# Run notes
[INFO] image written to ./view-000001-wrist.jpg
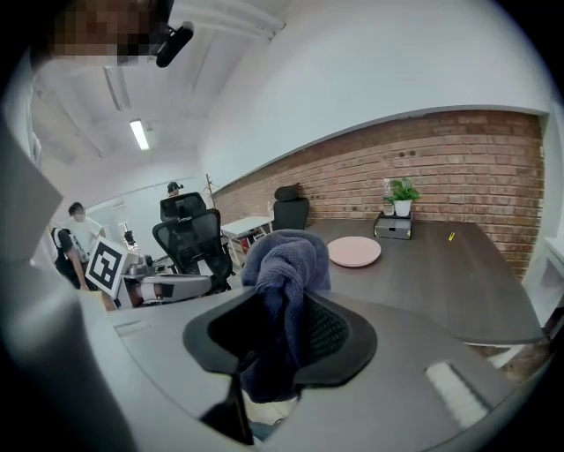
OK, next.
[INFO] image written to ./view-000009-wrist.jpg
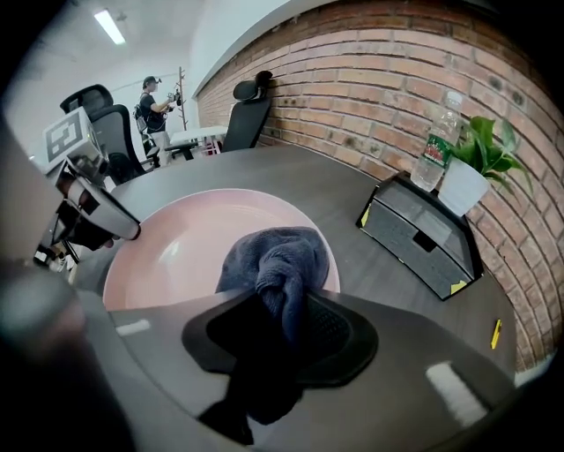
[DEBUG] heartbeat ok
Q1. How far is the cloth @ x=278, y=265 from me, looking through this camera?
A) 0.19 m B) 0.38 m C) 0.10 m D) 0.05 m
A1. C

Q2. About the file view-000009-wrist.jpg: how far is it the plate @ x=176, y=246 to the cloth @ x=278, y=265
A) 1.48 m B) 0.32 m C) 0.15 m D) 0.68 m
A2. C

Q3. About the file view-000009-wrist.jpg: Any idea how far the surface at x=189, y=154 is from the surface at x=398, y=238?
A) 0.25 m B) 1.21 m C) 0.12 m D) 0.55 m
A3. B

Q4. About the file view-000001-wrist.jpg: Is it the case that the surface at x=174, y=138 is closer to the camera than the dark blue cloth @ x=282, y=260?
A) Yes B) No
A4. B

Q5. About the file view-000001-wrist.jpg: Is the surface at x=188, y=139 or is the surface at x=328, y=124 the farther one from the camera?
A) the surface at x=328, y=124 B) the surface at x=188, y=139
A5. B

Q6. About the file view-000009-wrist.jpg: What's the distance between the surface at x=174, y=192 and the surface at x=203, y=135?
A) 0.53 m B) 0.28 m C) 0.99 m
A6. C

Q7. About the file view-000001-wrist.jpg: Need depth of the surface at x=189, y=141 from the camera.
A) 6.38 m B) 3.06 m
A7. B

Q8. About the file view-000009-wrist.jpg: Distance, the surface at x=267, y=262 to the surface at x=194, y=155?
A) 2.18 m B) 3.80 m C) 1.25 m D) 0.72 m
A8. C

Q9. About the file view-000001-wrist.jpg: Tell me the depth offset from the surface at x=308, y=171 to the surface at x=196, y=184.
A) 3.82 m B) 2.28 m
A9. B

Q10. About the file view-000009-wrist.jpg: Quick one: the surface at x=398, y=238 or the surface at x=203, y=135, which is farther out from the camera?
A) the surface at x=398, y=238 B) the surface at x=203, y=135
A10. B

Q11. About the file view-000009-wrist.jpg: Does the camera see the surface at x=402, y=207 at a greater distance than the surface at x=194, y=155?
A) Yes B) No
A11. B

